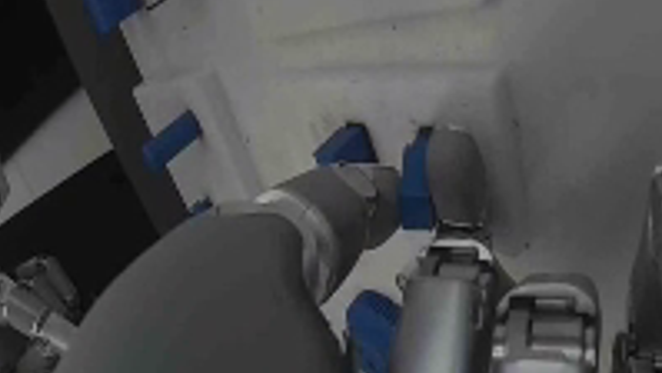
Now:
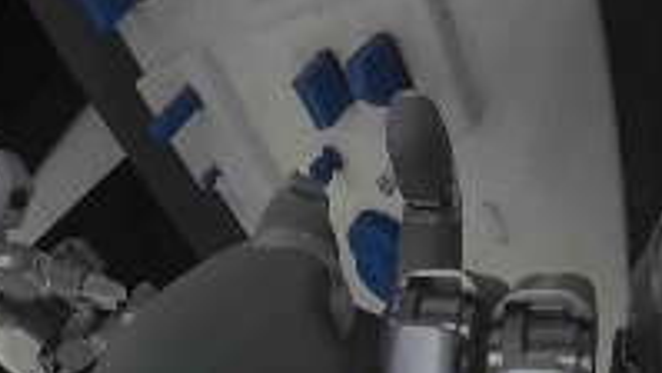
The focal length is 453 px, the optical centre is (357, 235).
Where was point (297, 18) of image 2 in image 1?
[329, 77]
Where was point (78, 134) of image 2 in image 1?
[64, 120]
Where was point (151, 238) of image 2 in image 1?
[130, 236]
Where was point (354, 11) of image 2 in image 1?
[401, 90]
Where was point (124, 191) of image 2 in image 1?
[108, 183]
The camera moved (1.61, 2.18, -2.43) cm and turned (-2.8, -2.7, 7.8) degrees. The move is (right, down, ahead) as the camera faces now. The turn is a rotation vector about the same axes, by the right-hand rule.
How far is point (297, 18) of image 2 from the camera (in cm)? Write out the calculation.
Match in image 1: (329, 77)
Lens distortion: too large to triangulate
Estimated depth: about 18.6 cm
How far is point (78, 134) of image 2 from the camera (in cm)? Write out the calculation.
Match in image 1: (64, 120)
Lens distortion: too large to triangulate
Estimated depth: about 118.7 cm
